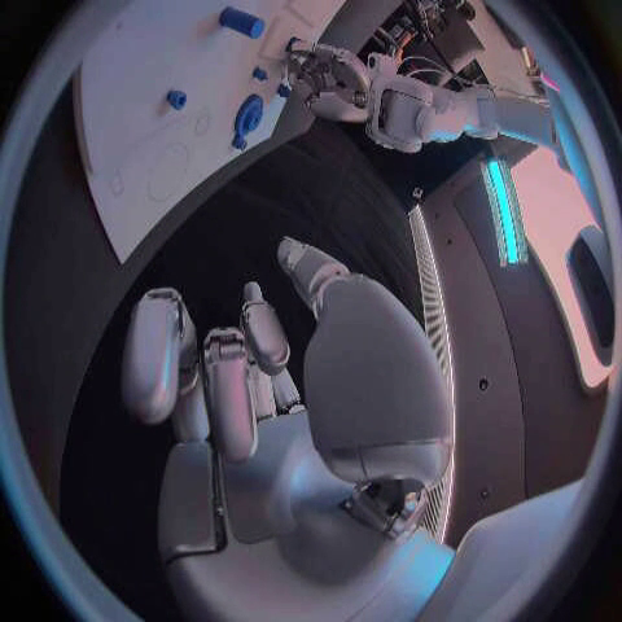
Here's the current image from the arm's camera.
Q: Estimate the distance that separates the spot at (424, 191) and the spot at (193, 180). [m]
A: ~3.413 m
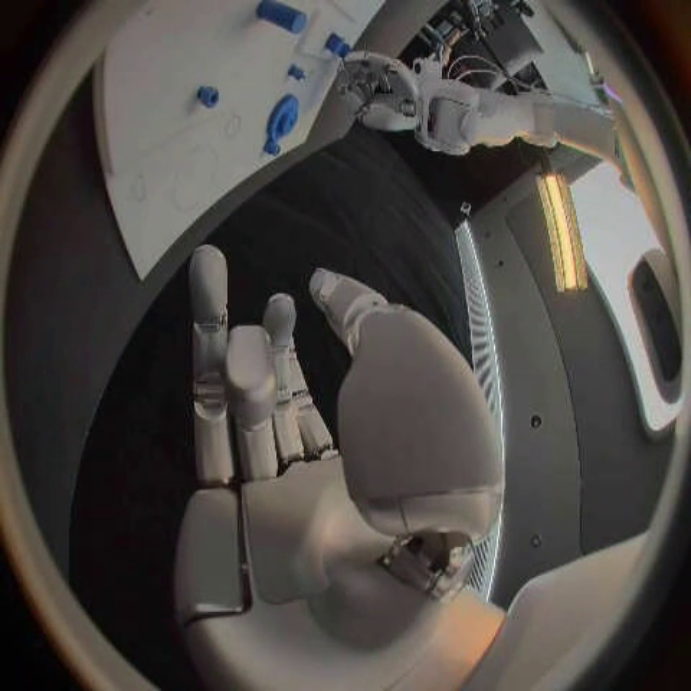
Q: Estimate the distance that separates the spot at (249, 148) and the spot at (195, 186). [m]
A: ~0.095 m
